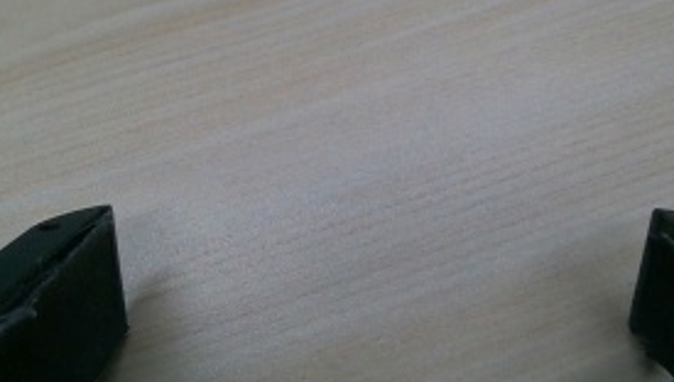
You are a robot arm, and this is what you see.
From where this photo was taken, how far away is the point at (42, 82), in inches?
4.9 inches
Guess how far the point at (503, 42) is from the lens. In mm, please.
130 millimetres
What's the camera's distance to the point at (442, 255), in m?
0.105 metres
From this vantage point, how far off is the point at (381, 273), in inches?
4.1 inches
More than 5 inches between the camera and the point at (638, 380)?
no
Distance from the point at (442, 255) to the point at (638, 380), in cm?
4.1 centimetres
